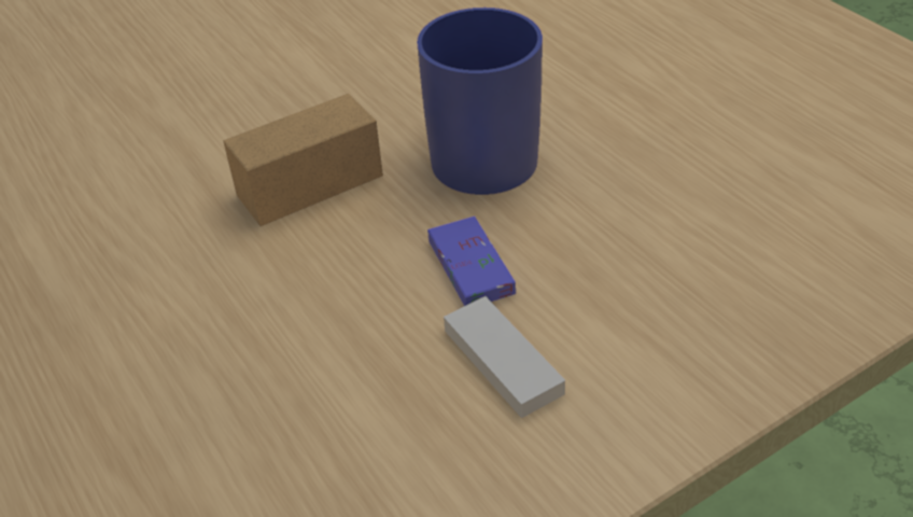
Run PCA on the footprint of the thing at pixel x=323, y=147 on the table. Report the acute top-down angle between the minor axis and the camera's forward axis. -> ~32°
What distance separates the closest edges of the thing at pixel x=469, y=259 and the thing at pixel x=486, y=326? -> ~0.5 centimetres
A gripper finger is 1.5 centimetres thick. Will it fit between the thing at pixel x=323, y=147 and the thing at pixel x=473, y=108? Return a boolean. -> True
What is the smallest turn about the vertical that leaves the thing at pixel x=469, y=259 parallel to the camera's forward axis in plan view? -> ~18°
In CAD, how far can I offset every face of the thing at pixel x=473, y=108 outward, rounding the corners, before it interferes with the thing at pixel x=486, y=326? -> ~10.8 centimetres
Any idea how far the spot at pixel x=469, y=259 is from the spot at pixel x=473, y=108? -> ~9.5 centimetres
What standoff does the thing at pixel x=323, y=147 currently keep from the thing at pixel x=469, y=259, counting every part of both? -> ~7.7 centimetres
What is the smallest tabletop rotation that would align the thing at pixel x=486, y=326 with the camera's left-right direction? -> ~58°
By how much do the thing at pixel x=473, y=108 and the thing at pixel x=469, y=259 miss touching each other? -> ~3.4 centimetres
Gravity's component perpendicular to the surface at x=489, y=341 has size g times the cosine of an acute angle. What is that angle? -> ~0°
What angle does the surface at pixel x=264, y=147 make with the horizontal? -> ~0°
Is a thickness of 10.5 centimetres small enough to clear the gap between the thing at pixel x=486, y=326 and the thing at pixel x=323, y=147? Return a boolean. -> True
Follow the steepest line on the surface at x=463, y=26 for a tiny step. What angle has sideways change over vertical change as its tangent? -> ~0°
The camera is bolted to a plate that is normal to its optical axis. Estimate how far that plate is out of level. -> ~47°
